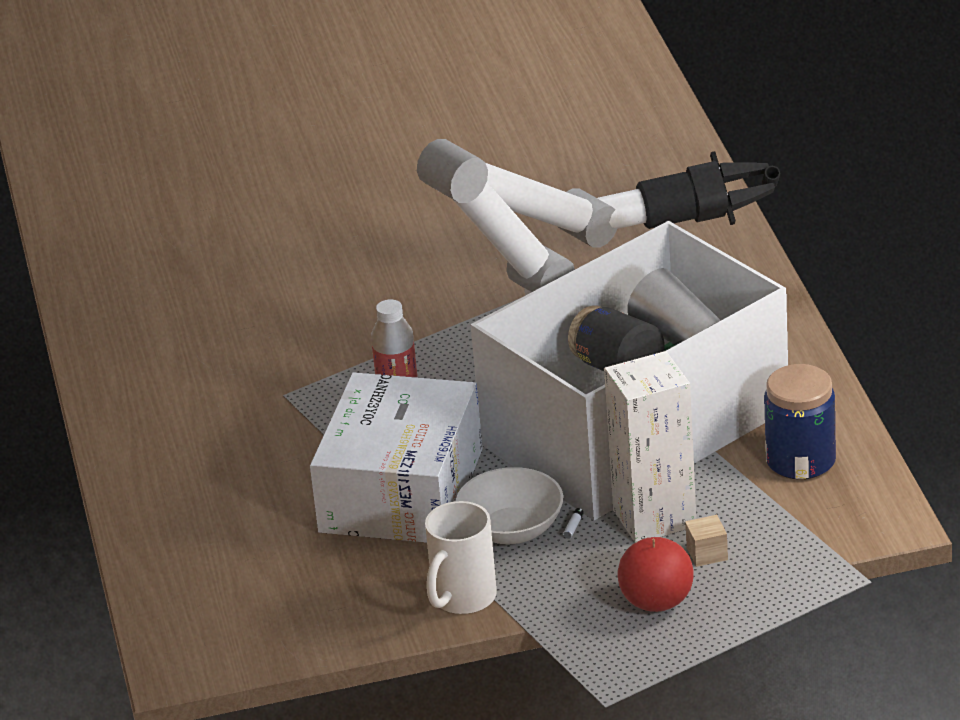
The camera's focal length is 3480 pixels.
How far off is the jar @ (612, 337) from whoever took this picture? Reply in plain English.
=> It's about 12.9 ft away.
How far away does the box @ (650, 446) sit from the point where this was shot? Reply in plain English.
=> I'd estimate 12.4 ft.
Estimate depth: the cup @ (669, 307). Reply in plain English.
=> Maybe 13.0 ft.
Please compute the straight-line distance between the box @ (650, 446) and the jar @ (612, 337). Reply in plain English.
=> They're about 0.6 ft apart.
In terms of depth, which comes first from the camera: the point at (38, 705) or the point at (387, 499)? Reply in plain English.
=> The point at (387, 499) is closer.
